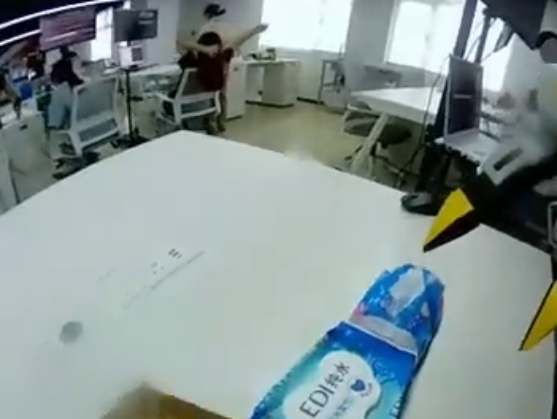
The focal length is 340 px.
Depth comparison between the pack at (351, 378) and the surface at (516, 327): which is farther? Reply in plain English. Of the pack at (351, 378) and the surface at (516, 327), the more distant from the viewpoint is the surface at (516, 327).
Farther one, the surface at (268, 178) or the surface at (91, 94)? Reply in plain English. Of the surface at (268, 178) and the surface at (91, 94), the more distant from the viewpoint is the surface at (91, 94).
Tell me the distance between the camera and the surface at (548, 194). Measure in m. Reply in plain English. Seen from the camera, the surface at (548, 194) lies at a depth of 1.252 m.
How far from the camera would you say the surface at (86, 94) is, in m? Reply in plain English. The surface at (86, 94) sits 2.118 m from the camera.
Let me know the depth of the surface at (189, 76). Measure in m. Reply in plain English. The surface at (189, 76) has a depth from the camera of 2.554 m.
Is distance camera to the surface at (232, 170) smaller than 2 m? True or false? true
